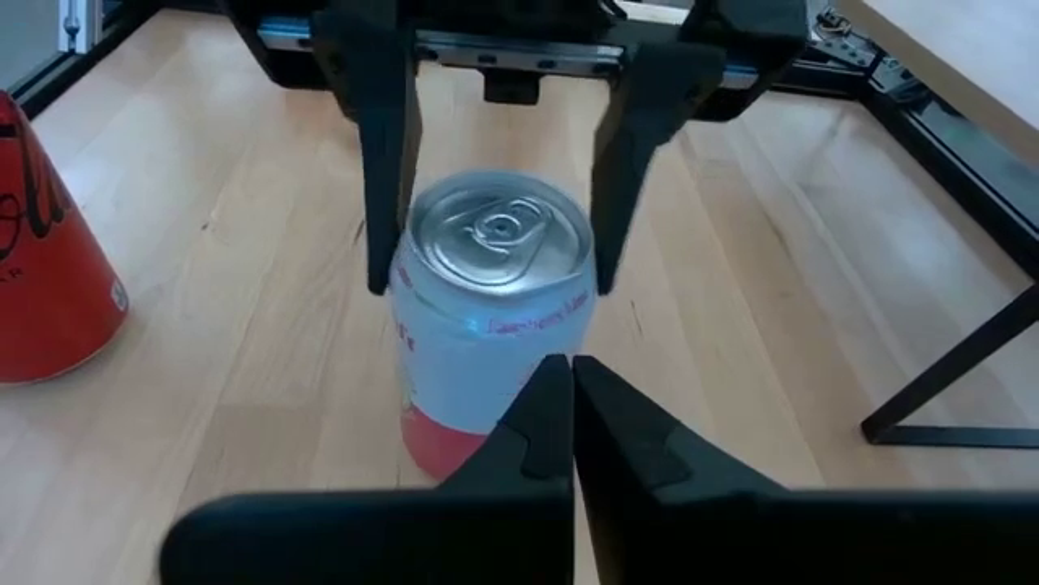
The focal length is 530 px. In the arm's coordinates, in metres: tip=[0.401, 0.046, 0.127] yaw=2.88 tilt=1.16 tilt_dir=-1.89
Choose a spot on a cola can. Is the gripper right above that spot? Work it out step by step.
Cola can: pixel (492, 273)
Where the gripper would land: (505, 584)
Error right in the image ≈ -0.017 m
Error up in the image ≈ 0.040 m
Image right, in the arm's axes = (cos(yaw), sin(yaw)) = (cos(2.88), sin(2.88)) = (-0.966, 0.259)
Image up, in the arm's axes = (-sin(yaw), cos(yaw)) = (-0.259, -0.966)
Move = error right · image right + error up · image up = -0.017 · (-0.966, 0.259) + 0.040 · (-0.259, -0.966) = (0.006, -0.043) m
Goal = tip + move = (0.401, 0.046) + (0.006, -0.043) = (0.407, 0.003) m
Length of the move = √(0.006² + (-0.043)²) = 0.043 m
Lined up (within 0.02 m)? 0.043 ≥ 0.02, so no
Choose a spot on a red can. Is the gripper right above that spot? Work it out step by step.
Red can: pixel (62, 294)
Where the gripper would land: (505, 584)
Error right in the image ≈ -0.185 m
Error up in the image ≈ 0.082 m
Image right, in the arm's axes = (cos(yaw), sin(yaw)) = (cos(2.88), sin(2.88)) = (-0.966, 0.259)
Image up, in the arm's axes = (-sin(yaw), cos(yaw)) = (-0.259, -0.966)
Move = error right · image right + error up · image up = -0.185 · (-0.966, 0.259) + 0.082 · (-0.259, -0.966) = (0.157, -0.127) m
Goal = tip + move = (0.401, 0.046) + (0.157, -0.127) = (0.558, -0.081) m
Length of the move = √(0.157² + (-0.127)²) = 0.202 m
Lined up (within 0.02 m)? 0.202 ≥ 0.02, so no
